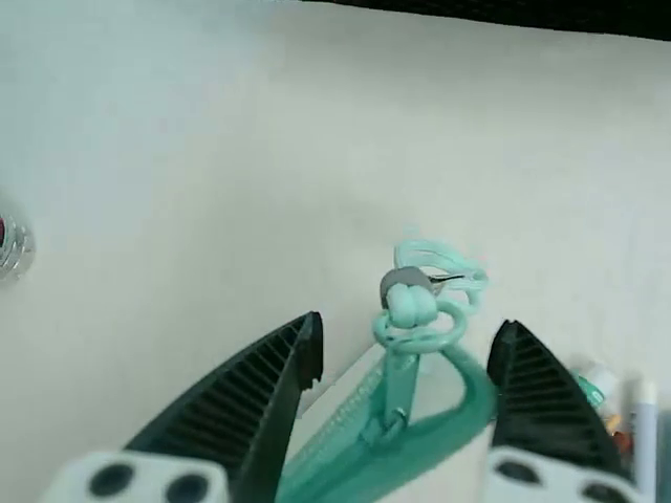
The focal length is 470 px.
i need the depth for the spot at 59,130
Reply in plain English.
The spot at 59,130 is at a depth of 421 millimetres.
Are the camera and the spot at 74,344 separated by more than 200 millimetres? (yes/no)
Yes.
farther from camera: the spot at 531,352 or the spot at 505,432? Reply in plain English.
Of the spot at 531,352 and the spot at 505,432, the camera is farther from the spot at 531,352.
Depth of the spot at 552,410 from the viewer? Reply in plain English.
The spot at 552,410 appears at a camera distance of 92 millimetres.
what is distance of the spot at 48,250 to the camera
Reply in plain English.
Measured from the camera, the spot at 48,250 is 389 millimetres away.
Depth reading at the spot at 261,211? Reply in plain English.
The depth at the spot at 261,211 is 365 millimetres.
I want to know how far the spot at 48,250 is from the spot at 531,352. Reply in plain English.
The real-world distance between the spot at 48,250 and the spot at 531,352 is approximately 400 millimetres.
